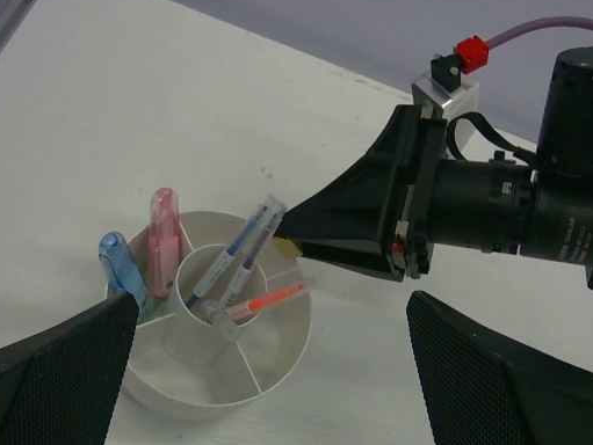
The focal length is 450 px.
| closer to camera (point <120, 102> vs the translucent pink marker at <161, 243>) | translucent pink marker at <161, 243> |
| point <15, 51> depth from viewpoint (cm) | 48.2 |
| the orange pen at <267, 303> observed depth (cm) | 29.2 |
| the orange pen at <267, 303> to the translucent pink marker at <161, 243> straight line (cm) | 9.3 |
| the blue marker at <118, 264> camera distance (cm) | 28.8 |
